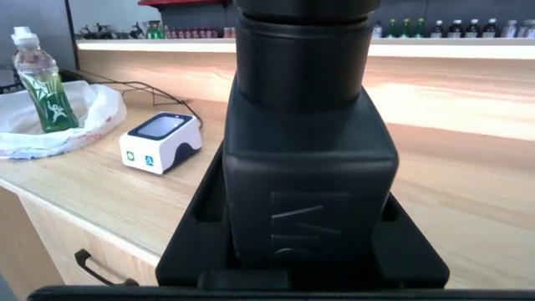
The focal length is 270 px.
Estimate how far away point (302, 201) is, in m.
0.06
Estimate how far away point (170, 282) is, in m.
0.07
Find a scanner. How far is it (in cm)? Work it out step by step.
Position in the image: (161, 141)
Endpoints: (125, 164), (199, 121)
Span in the image = sqrt((199 - 125)^2 + (164 - 121)^2) = 86 px
True span ≈ 15.0 cm
Depth = focal length * true span / span in the image = 270 * 15.0 / 86 = 47.1 cm
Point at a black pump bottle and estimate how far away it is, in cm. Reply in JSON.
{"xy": [305, 159], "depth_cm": 5.6}
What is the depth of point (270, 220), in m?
0.06
